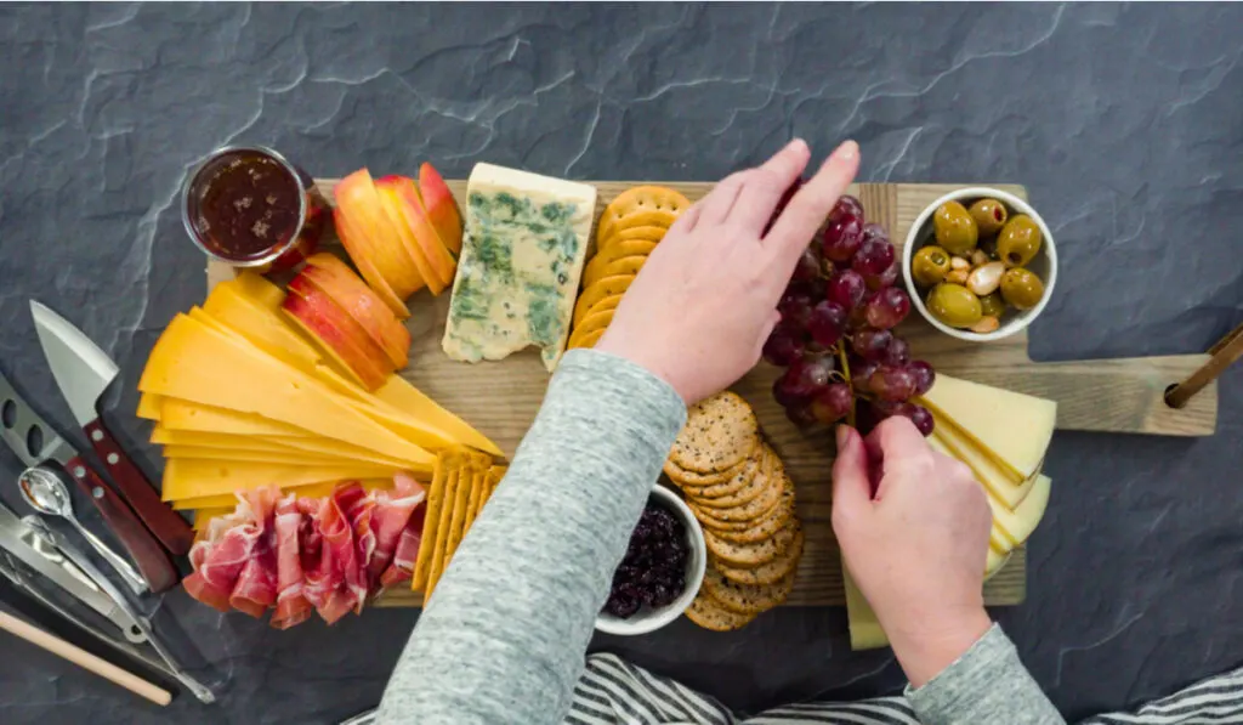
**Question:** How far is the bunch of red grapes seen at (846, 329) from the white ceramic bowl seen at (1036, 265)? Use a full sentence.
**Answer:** The distance from the bunch of red grapes seen at (846, 329) to the white ceramic bowl seen at (1036, 265) is 11.9 centimetres.

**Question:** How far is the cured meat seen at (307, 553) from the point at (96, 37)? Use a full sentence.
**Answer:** The distance from the cured meat seen at (307, 553) to the point at (96, 37) is 39.9 centimetres.

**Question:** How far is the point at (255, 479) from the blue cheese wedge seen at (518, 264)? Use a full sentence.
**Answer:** The distance from the point at (255, 479) to the blue cheese wedge seen at (518, 264) is 20.9 centimetres.

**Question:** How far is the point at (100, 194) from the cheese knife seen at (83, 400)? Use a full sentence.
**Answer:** The distance from the point at (100, 194) to the cheese knife seen at (83, 400) is 14.5 centimetres.

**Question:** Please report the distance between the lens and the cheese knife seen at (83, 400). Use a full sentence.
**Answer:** The distance from the camera to the cheese knife seen at (83, 400) is 79.2 centimetres.

